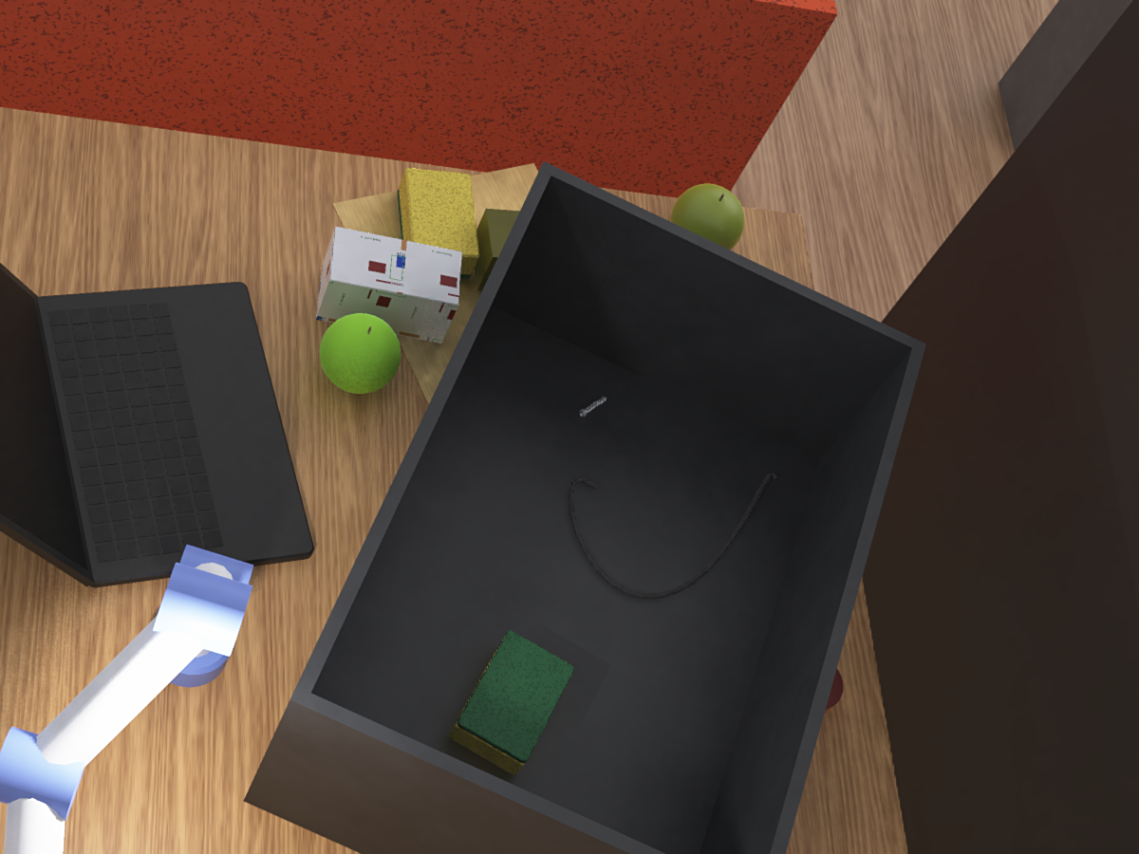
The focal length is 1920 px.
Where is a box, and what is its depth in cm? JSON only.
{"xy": [390, 283], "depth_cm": 184.8}
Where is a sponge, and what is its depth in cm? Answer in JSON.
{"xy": [439, 213], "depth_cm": 195.0}
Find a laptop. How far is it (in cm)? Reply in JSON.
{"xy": [141, 432], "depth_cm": 175.1}
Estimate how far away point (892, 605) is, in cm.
228.3
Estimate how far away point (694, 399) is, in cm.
196.9
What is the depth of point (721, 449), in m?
1.95
